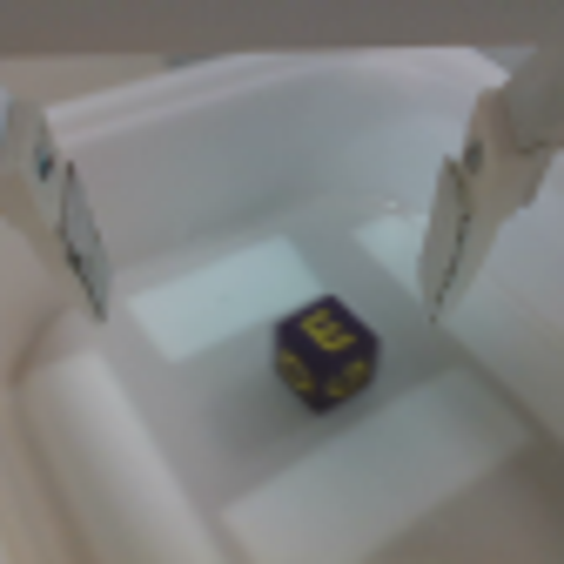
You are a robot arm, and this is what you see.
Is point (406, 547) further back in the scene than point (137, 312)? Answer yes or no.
no

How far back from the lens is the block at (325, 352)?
312 mm

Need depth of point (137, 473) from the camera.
305 mm

